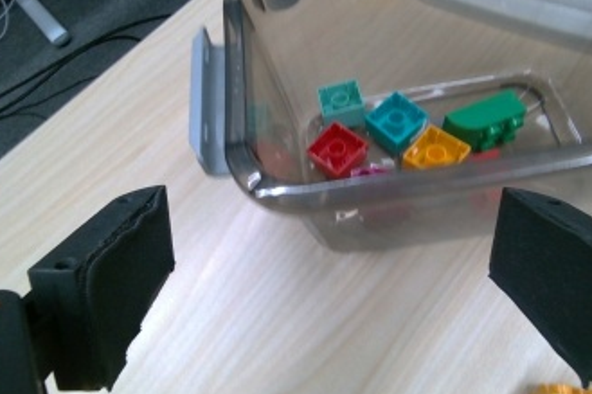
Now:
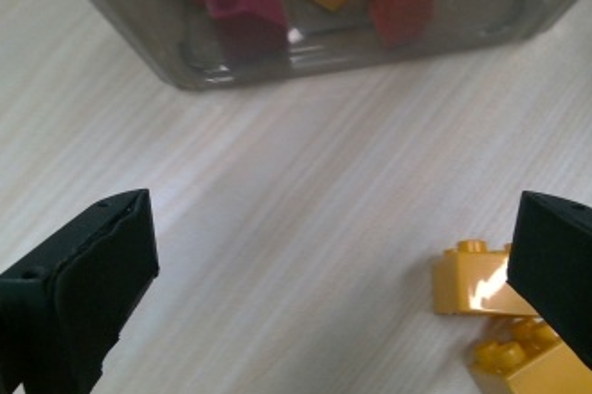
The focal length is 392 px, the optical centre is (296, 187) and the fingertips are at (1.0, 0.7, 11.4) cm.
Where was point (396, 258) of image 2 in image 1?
[501, 384]
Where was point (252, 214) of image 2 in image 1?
[392, 345]
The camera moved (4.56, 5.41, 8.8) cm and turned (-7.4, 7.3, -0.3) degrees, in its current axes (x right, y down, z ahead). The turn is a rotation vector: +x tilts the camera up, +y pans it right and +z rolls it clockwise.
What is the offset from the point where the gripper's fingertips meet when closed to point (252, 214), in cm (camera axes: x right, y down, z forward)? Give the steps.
Same point in image 1: (392, 345)
Lens distortion: small
With the camera's turn undone = (392, 345) rotated by (7.4, -7.3, 0.3) degrees = (337, 286)
Shift in x = 337 - 252 = 85 px
Pixels from centre = 337 - 296 = 41 px
Depth = (focal length * move right - pixels from centre * move ahead) / shift = (392 * 4.56 - 41 * 8.8) / 85 = (1787.52 - 360.8) / 85 = 1426.72 / 85 = 16.8 cm
Right of the camera = (x - centre x) * depth / focal length = (252 - 296) * 16.8 / 392 = -1.9 cm
Down from the camera = (y - centre y) * depth / focal length = (214 - 187) * 16.8 / 392 = 1.2 cm
Offset = (right, down, depth) - fingertips = (-1.9, 1.2, 16.8) - (1.0, 0.7, 11.4) = (-2.9, 0.5, 5.4) cm
Between the fingers? no
